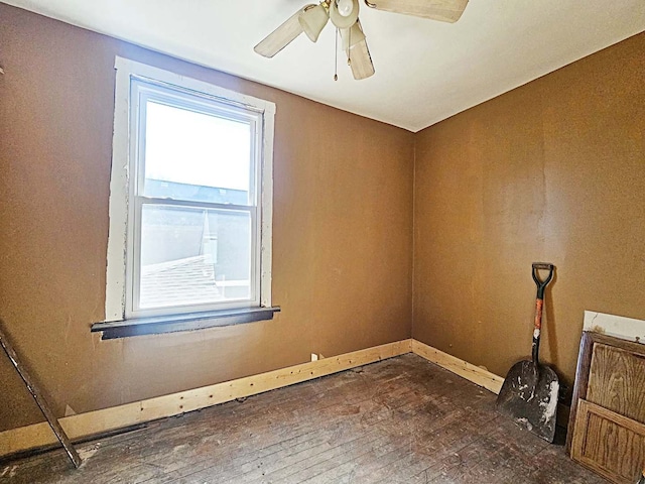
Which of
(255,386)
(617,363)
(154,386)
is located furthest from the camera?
(255,386)

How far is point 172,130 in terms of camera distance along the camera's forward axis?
2.21 m

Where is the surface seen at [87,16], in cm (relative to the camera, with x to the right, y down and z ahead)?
(-141, -135, 177)

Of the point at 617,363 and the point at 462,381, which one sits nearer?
the point at 617,363

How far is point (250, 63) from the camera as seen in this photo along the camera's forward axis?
220 centimetres

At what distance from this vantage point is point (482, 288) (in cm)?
270

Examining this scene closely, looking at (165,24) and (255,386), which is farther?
(255,386)

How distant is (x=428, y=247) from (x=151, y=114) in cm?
283

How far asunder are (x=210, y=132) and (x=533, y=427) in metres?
3.18

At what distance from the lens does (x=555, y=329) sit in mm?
2160

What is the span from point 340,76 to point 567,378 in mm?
2787

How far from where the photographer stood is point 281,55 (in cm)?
210

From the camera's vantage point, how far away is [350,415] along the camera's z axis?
217 centimetres

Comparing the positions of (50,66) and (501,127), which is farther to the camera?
(501,127)

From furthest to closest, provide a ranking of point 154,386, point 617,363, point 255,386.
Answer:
point 255,386 → point 154,386 → point 617,363

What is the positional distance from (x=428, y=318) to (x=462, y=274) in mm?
648

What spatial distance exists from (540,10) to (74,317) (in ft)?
10.8

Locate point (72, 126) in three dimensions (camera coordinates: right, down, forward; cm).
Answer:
(-157, -72, 185)

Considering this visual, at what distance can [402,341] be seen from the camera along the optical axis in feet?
11.0

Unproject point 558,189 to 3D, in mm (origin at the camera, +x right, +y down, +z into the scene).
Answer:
(1738, -389, 2168)

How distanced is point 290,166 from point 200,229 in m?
0.94

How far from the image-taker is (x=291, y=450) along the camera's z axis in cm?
181

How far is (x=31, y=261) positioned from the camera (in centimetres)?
176
